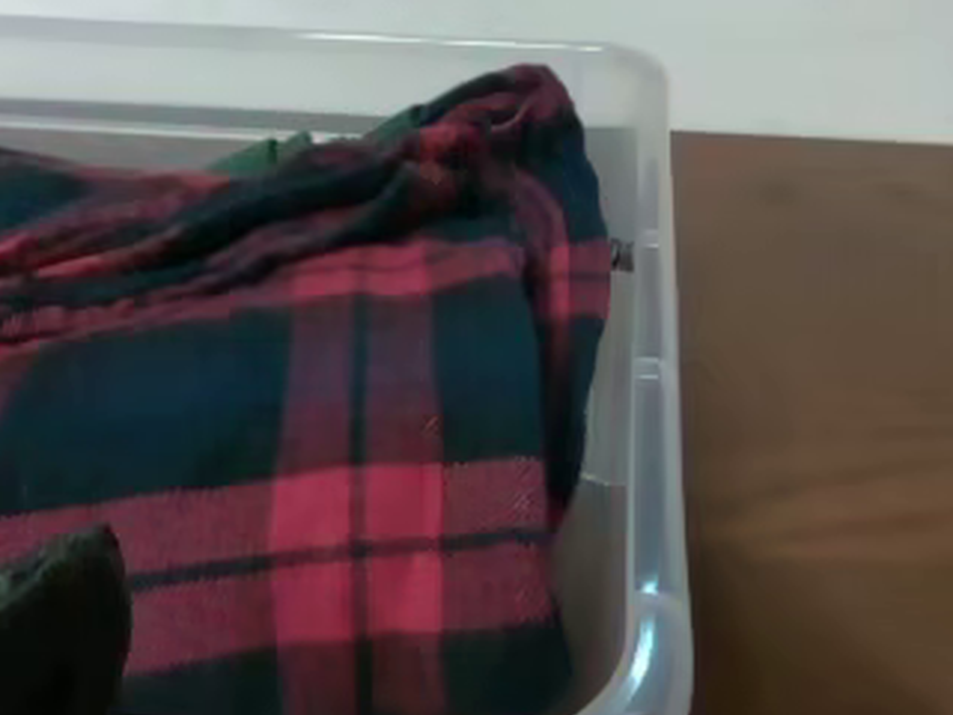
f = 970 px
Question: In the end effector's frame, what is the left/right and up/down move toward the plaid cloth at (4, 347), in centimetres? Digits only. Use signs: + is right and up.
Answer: -12.3, -2.8

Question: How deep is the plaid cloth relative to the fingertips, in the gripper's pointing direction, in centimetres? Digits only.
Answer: 9.9

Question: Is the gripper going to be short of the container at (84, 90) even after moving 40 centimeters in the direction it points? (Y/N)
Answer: N

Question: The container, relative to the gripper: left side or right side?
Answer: left

